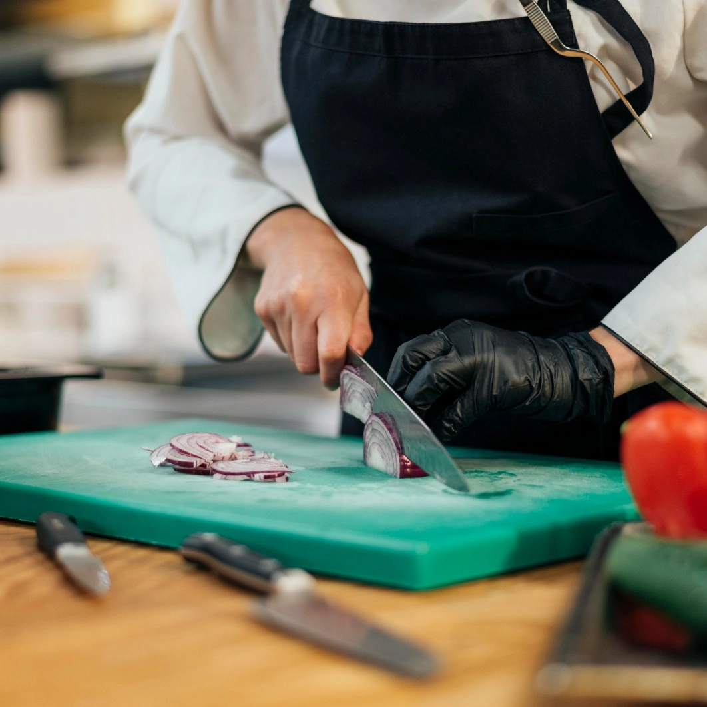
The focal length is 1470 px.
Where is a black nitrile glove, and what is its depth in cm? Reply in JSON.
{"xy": [502, 376], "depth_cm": 112.7}
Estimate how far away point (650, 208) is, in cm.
129.6
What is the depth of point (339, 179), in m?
1.361
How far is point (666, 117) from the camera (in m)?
1.240
